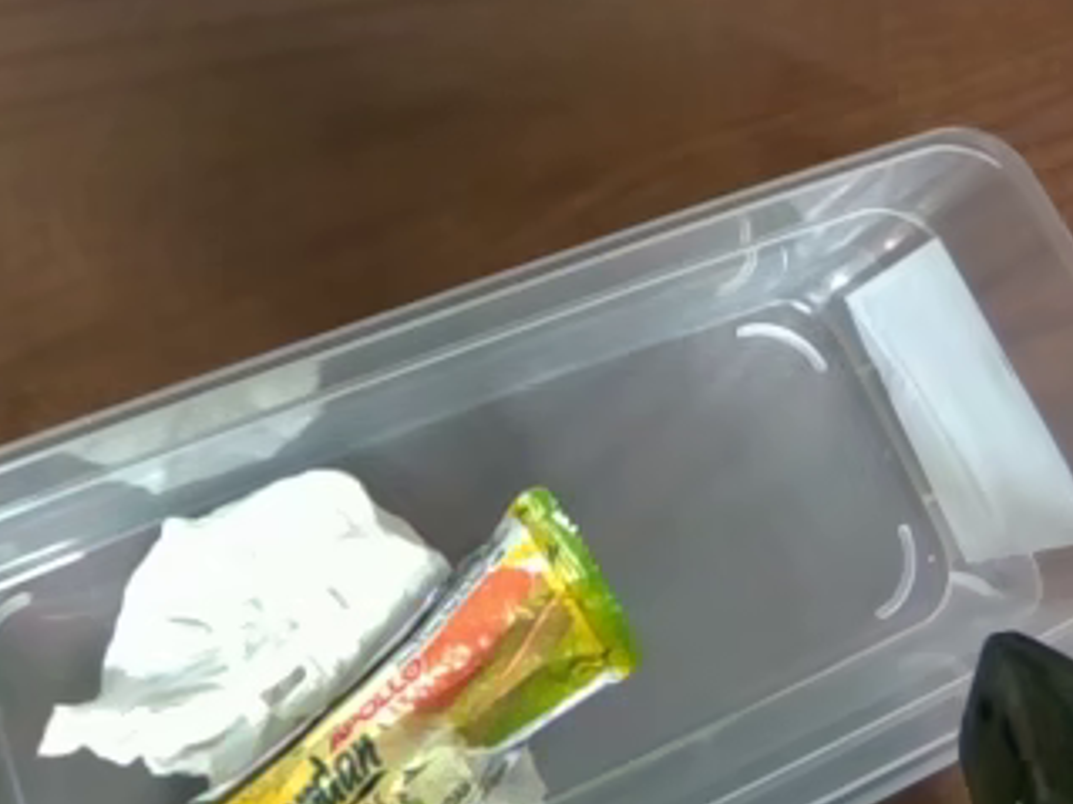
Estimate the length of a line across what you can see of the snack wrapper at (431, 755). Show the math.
Real size ≈ 4.2 cm
Edges: (360, 685), (475, 799)
Size in the image = √((475 − 360)² + (799 − 685)²) = 162 px
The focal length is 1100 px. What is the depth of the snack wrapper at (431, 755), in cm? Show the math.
Distance from the camera = focal length × real size ÷ size in the image = 1100 × 4.2 ÷ 162 = 28.5 cm
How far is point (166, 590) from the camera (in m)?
0.297
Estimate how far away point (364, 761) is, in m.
0.278
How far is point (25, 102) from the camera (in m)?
0.361
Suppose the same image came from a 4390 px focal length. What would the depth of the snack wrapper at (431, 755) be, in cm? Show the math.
Distance from the camera = focal length × real size ÷ size in the image = 4390 × 4.2 ÷ 162 = 113.8 cm
